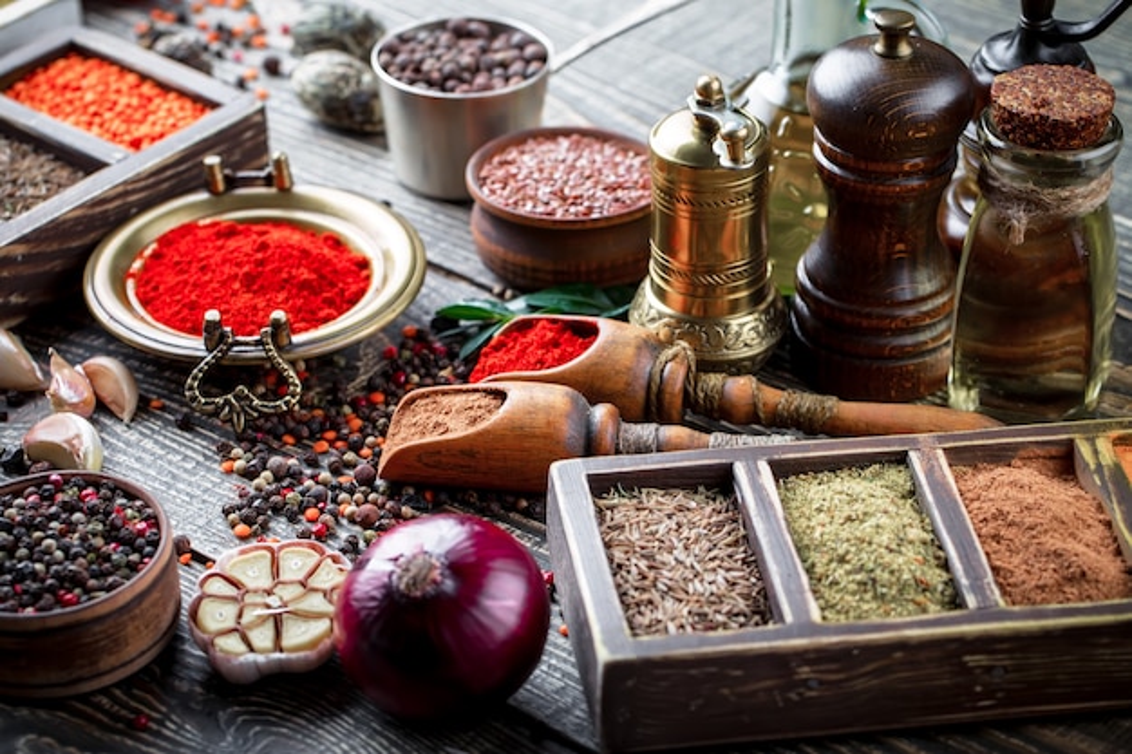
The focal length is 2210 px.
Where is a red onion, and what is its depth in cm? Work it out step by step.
Pixel: (442, 617)
Opposite edges: (344, 668), (537, 566)
Apparent size = √((537 - 344)² + (668 - 566)²) = 218 px
Real size ≈ 6.7 cm
Distance from the camera = focal length × real size / apparent size = 2210 × 6.7 / 218 = 67.9 cm
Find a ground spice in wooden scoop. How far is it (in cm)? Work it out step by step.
Pixel: (677, 380)
Opposite edges: (489, 344), (999, 424)
Apparent size = √((999 - 489)² + (424 - 344)²) = 516 px
Real size ≈ 18.4 cm
Distance from the camera = focal length × real size / apparent size = 2210 × 18.4 / 516 = 78.8 cm
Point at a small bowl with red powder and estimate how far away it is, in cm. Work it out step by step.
Pixel: (257, 270)
Opposite edges: (84, 284), (424, 259)
Apparent size = √((424 - 84)² + (284 - 259)²) = 341 px
Real size ≈ 13.1 cm
Distance from the camera = focal length × real size / apparent size = 2210 × 13.1 / 341 = 84.9 cm
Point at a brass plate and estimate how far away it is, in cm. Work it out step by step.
Pixel: (261, 205)
Opposite edges: (84, 281), (424, 252)
Apparent size = √((424 - 84)² + (281 - 252)²) = 341 px
Real size ≈ 13.3 cm
Distance from the camera = focal length × real size / apparent size = 2210 × 13.3 / 341 = 86.2 cm
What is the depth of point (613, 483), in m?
0.731
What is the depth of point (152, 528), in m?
0.721
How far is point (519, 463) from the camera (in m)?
0.769
